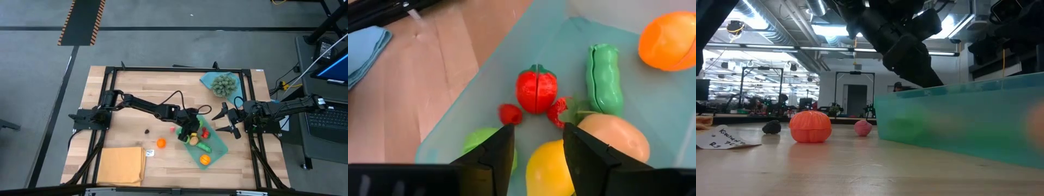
(1) From where the fingers are now, what move reaches the green pod @ (603, 79)? Give all three directions. Give it in cm.
Solution: The green pod @ (603, 79) is 6.5 centimetres to the right, 1.7 centimetres up and 6.6 centimetres forward.
